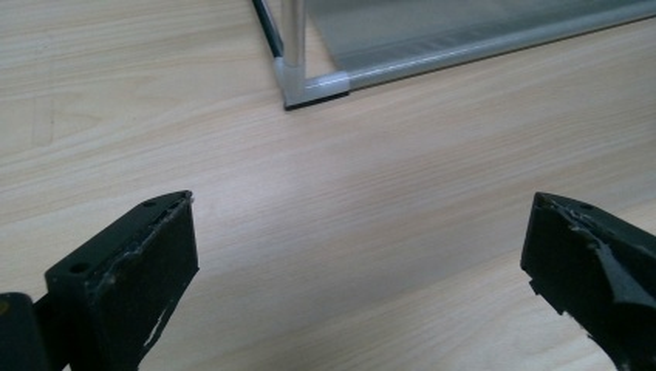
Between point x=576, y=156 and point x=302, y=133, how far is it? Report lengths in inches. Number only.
5.7
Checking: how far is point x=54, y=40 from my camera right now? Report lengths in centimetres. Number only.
20.1
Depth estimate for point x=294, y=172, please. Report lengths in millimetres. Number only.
165
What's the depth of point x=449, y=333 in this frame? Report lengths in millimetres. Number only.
134
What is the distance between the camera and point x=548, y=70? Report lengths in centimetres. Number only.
20.4
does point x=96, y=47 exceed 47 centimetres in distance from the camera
No.
